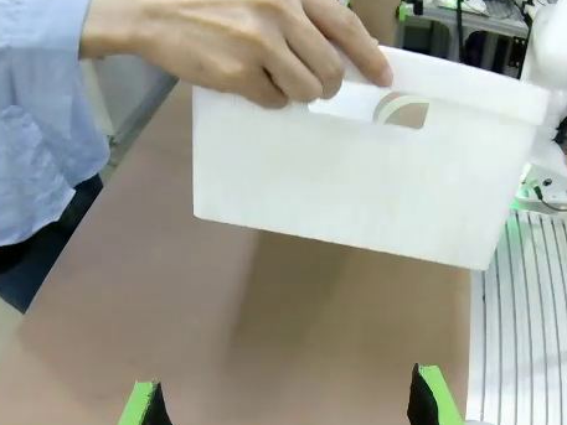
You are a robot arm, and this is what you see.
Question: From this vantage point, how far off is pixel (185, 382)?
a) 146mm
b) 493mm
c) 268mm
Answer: b) 493mm

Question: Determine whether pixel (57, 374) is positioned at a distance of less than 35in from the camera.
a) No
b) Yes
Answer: b) Yes

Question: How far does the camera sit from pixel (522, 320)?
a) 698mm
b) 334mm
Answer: a) 698mm

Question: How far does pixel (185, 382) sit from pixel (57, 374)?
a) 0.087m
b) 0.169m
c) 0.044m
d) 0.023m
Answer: b) 0.169m

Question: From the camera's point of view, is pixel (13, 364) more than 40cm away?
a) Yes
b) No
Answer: a) Yes

